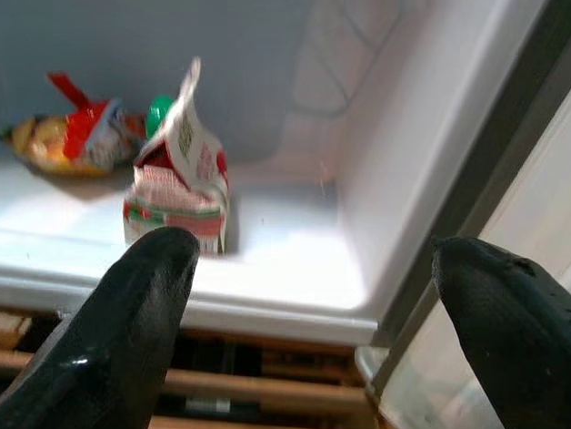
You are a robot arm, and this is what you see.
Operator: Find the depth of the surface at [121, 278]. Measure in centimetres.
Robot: Looks like 6.9 centimetres.
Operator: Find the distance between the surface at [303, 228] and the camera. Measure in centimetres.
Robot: 28.7 centimetres.
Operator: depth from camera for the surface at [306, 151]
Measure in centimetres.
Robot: I'd say 36.1 centimetres.
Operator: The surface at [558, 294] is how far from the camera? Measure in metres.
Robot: Its depth is about 0.067 metres.
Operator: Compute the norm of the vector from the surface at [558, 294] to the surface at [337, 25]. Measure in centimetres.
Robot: ~29.2 centimetres
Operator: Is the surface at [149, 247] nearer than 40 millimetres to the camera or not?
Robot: No.
